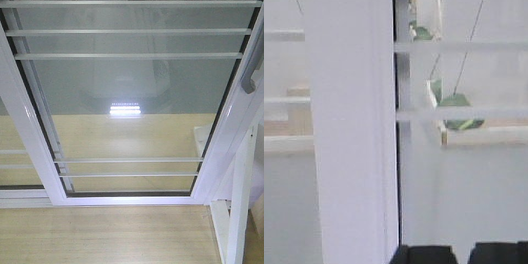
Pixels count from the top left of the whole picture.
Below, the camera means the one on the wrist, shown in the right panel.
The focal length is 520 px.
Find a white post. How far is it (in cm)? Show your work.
Pixel: (352, 127)
Edge pixels: (313, 124), (395, 120)
Apparent size = sqrt((395 - 313)^2 + (124 - 120)^2) = 82 px
Actual size ≈ 7.5 cm
Distance from the camera = focal length * actual size / apparent size = 520 * 7.5 / 82 = 47.6 cm
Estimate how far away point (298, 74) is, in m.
0.50
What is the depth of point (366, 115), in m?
0.48
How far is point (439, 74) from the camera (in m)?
0.51
